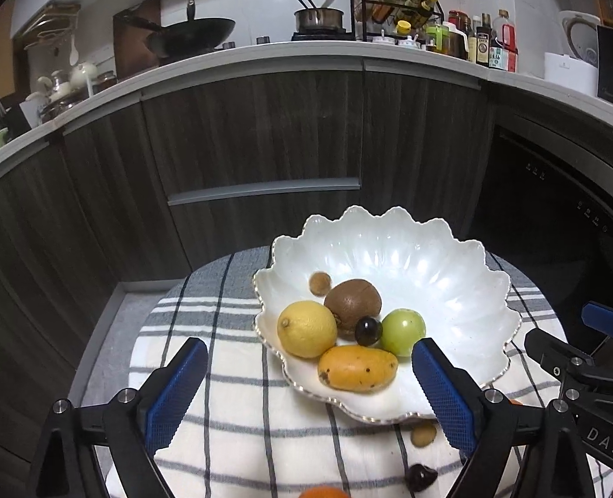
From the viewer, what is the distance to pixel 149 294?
1018mm

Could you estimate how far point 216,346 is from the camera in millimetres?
283

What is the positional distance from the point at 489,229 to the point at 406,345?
0.69 m

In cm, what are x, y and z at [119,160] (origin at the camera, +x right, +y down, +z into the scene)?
(-57.3, -28.2, 65.1)

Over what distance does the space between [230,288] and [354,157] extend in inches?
20.74

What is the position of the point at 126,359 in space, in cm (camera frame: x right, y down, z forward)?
(-66.5, 39.1, 76.4)

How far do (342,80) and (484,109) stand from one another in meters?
0.44

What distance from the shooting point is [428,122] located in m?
0.64

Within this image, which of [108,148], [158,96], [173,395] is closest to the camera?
[173,395]

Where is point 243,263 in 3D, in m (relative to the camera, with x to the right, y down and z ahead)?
(-0.096, 0.022, 0.399)

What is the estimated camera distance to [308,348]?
0.732 ft

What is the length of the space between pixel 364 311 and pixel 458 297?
0.460 feet

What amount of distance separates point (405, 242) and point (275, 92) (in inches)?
19.77

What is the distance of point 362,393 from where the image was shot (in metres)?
0.22

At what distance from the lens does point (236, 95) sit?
59.3 centimetres

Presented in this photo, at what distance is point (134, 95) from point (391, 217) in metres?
0.73

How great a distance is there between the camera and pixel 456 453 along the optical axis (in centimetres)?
16.7

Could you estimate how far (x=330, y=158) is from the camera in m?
0.72

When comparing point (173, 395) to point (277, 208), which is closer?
point (173, 395)

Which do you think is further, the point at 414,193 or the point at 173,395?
the point at 414,193

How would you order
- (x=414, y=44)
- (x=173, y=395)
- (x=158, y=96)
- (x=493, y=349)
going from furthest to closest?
1. (x=414, y=44)
2. (x=158, y=96)
3. (x=493, y=349)
4. (x=173, y=395)

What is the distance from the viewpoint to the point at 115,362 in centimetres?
74.7

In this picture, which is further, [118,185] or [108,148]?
[118,185]
